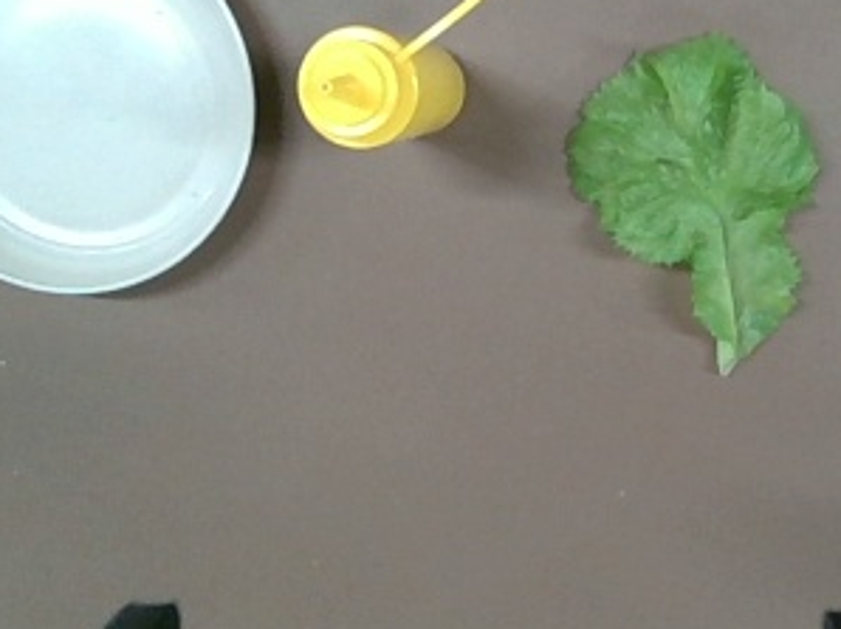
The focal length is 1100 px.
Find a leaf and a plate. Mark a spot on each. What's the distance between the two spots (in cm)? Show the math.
Leaf: at (692, 156), depth ≈ 54.4 cm
Plate: at (57, 63), depth ≈ 56.3 cm
Gap in the image plane ≈ 33.0 cm
Depth gap = 56.3 - 54.4 = 1.9 cm
Straight-line distance = √(gap in the image plane² + depth gap²) = √(33.0² + 1.9²) = 33.1 cm
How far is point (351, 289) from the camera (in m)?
0.58
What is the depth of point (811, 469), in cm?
58.2
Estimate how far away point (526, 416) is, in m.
0.58
